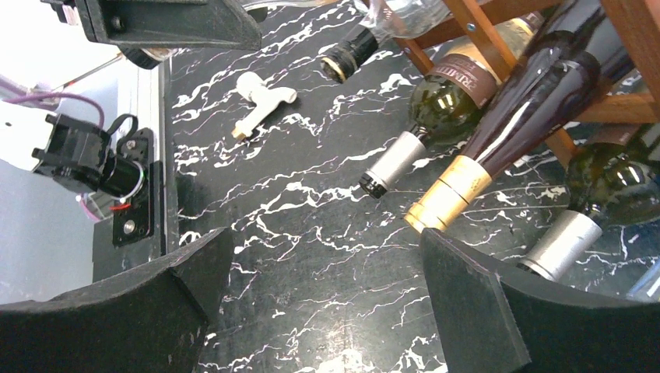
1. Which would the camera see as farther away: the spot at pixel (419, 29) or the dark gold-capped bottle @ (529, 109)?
the spot at pixel (419, 29)
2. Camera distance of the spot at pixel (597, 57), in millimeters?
approx. 218 millimetres
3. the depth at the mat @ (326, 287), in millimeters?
approx. 390 millimetres
